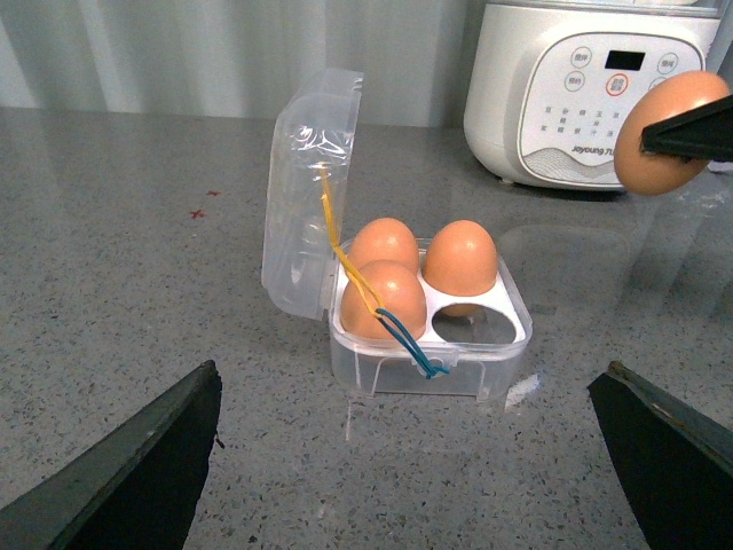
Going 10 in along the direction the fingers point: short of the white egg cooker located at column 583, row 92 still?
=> yes
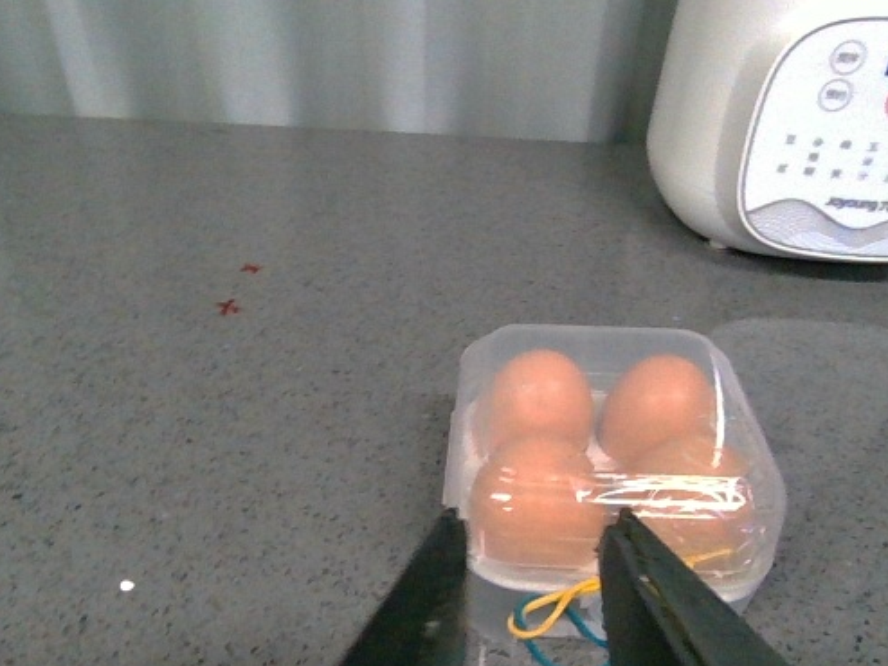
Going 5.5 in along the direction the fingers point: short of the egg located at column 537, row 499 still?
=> no
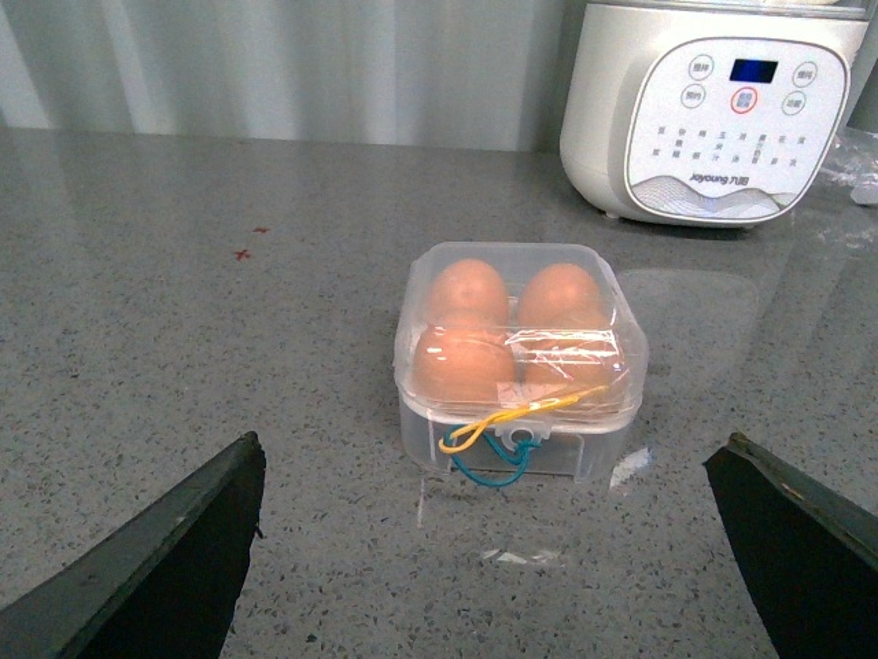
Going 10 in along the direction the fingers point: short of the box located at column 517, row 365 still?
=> no
